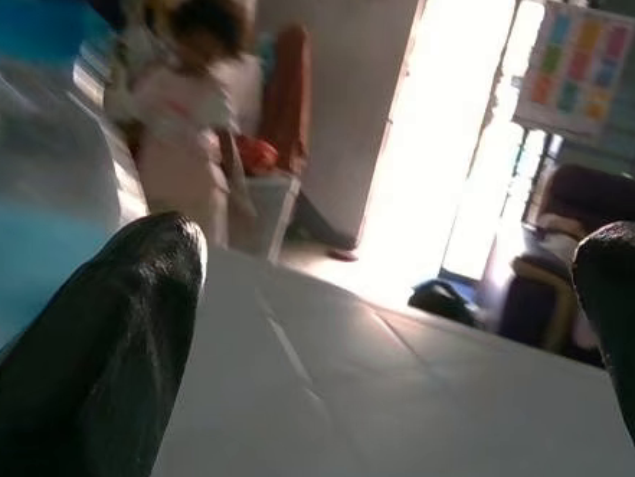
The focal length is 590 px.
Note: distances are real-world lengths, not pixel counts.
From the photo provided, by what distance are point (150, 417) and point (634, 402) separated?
2.68 inches

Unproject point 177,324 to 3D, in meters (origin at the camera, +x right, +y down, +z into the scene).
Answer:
(-0.020, 0.013, 0.087)

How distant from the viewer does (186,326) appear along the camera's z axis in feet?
0.302

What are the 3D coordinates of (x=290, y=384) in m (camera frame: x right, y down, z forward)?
(-0.018, 0.097, 0.397)

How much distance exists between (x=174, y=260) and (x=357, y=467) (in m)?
0.269

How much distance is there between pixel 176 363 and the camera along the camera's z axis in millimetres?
88

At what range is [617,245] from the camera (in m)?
0.086

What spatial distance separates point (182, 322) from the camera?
8.9cm

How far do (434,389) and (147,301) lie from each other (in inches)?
15.49

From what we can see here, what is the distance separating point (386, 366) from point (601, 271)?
14.94 inches

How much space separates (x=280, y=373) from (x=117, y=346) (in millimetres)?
352

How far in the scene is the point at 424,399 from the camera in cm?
42.0

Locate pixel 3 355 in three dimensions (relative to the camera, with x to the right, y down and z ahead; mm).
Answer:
(-34, 13, 66)

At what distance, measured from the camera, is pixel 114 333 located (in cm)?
6.6

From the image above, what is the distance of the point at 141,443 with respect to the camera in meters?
0.076

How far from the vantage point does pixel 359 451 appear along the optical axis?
0.340 meters

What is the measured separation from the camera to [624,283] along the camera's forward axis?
0.084m

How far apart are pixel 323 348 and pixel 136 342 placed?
1.298ft
